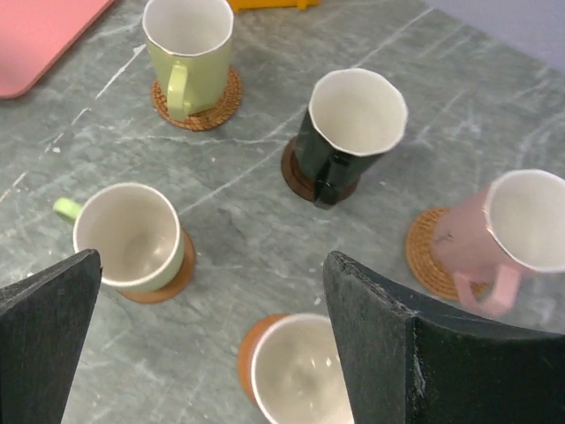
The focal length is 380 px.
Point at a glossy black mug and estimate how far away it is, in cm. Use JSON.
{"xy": [352, 128], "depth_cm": 34.5}
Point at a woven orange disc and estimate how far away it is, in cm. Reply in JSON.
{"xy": [428, 269], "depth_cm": 39.1}
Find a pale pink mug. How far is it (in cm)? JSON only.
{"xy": [516, 233], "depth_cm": 33.3}
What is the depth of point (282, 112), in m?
0.453
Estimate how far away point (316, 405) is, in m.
0.315
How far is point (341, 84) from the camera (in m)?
0.332
